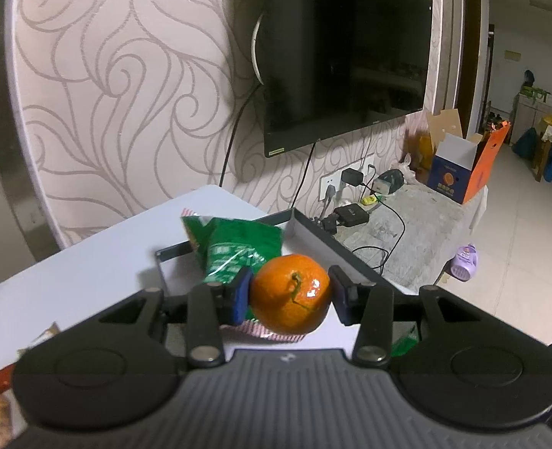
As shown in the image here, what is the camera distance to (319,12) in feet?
1.600

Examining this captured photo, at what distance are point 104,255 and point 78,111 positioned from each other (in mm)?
243

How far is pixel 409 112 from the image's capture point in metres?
0.989

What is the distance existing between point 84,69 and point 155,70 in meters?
0.134

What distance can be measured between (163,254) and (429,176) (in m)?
1.251

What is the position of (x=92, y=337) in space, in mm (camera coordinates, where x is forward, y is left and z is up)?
(62, 50, -32)

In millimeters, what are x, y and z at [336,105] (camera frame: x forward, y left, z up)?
(668, -154, 302)

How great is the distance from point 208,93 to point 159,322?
0.525 meters

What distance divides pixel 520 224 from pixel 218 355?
2.627m

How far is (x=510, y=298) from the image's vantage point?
3.878 ft

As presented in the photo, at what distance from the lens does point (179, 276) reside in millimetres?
266

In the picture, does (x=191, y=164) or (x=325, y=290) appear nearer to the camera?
(x=325, y=290)

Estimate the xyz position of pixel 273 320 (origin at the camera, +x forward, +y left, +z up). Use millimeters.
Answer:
(121, 1, -43)

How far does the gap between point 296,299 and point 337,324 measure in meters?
0.147

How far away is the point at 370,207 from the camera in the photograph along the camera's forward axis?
1.064 m

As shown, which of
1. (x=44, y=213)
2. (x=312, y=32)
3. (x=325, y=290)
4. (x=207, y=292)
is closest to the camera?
(x=207, y=292)

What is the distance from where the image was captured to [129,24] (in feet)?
1.109

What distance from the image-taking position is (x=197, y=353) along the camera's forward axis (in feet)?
0.212

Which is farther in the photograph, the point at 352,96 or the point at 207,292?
the point at 352,96

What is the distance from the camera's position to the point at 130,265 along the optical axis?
1.013 feet

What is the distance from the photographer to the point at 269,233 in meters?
0.262

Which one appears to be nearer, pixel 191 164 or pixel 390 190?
pixel 191 164

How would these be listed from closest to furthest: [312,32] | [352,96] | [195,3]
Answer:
[195,3], [312,32], [352,96]
